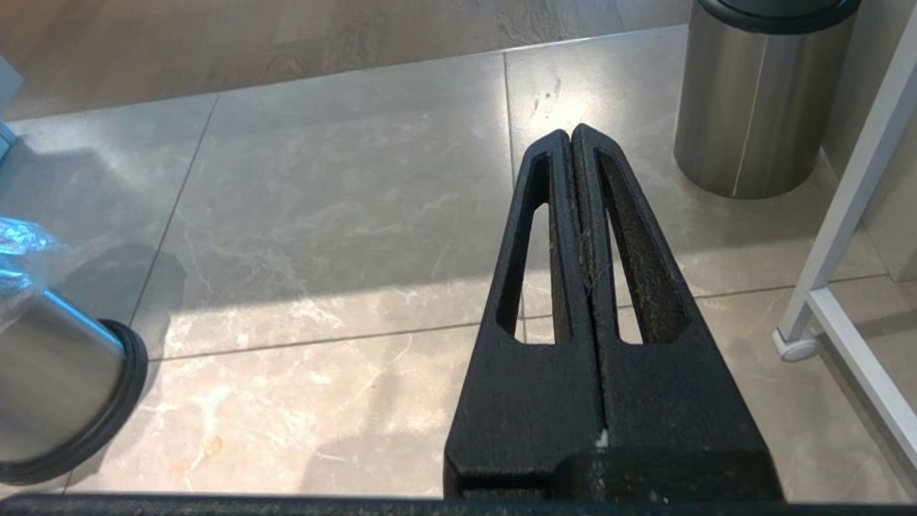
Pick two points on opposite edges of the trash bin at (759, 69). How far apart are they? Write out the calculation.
Real size ≈ 19.9 cm
Opposite edges: (686, 49), (834, 90)
Apparent size = √((834 − 686)² + (90 − 49)²) = 154 px
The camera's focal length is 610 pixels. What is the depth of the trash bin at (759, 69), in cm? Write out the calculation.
Depth = focal length × real size / apparent size = 610 × 19.9 / 154 = 78.8 cm
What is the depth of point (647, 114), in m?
1.06
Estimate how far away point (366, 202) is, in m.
1.01
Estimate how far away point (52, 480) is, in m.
0.78
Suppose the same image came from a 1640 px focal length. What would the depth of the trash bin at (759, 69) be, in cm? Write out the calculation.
Depth = focal length × real size / apparent size = 1640 × 19.9 / 154 = 211.9 cm
